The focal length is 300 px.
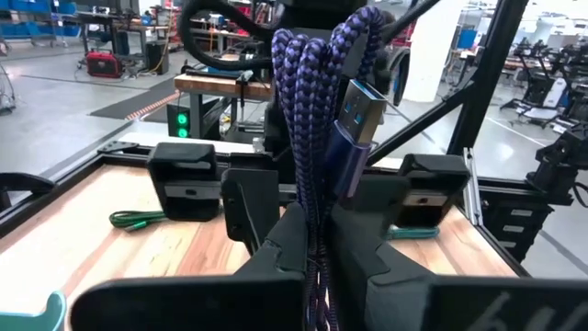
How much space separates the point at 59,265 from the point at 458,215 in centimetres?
63.8

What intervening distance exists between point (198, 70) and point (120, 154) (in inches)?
47.18

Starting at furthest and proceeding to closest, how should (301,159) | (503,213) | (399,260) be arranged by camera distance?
(503,213)
(301,159)
(399,260)

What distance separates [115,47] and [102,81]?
607 mm

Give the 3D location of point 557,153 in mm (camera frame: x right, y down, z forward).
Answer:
(547, -31, 616)

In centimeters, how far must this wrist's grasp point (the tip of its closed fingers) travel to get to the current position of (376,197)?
6.5

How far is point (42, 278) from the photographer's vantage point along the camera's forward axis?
344mm

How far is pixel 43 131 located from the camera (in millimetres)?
2721

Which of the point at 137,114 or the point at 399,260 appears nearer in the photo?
the point at 399,260

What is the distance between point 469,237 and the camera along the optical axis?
1.663 ft

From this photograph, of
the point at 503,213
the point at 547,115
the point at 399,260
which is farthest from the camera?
the point at 547,115

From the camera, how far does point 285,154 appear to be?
176 millimetres

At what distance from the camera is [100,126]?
297.5 cm

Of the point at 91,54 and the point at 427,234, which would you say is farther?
the point at 91,54

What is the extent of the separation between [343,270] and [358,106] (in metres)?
0.046

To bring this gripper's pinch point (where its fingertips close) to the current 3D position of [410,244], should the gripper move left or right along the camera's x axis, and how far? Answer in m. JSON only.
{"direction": "right", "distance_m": 0.173}

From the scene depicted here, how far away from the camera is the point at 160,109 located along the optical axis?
3606 millimetres

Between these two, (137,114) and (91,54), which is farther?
(91,54)

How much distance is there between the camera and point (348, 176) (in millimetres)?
89

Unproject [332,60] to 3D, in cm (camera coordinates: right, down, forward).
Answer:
(1.0, -2.9, 8.0)

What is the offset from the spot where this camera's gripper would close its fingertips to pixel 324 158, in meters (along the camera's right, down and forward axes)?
(-0.001, -0.022, -0.017)

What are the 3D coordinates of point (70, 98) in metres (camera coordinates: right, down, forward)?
(-2.791, -0.852, 3.638)

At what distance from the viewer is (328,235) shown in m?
0.086

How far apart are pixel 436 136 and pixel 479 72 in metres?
3.470

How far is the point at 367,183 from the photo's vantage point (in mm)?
162

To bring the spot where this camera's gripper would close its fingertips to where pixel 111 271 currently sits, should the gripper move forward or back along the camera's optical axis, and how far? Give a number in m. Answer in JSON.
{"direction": "forward", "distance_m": 0.254}
